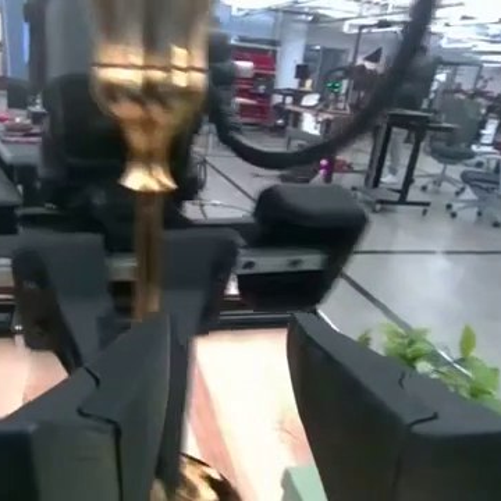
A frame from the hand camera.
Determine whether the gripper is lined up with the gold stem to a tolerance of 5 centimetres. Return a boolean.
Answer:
true
